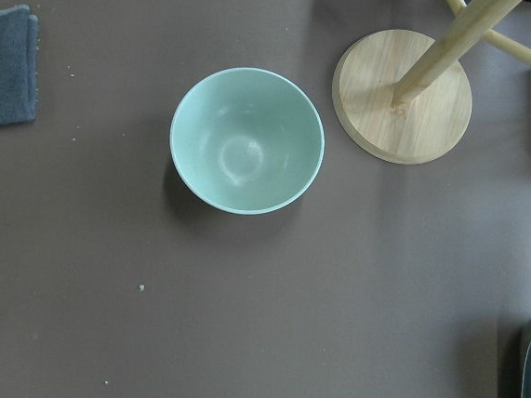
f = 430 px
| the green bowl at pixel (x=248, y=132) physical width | 5.2 inches |
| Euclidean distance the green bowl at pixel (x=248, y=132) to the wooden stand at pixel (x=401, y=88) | 6.2 inches |
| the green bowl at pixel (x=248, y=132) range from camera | 16.5 inches |
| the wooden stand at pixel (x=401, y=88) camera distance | 16.9 inches |
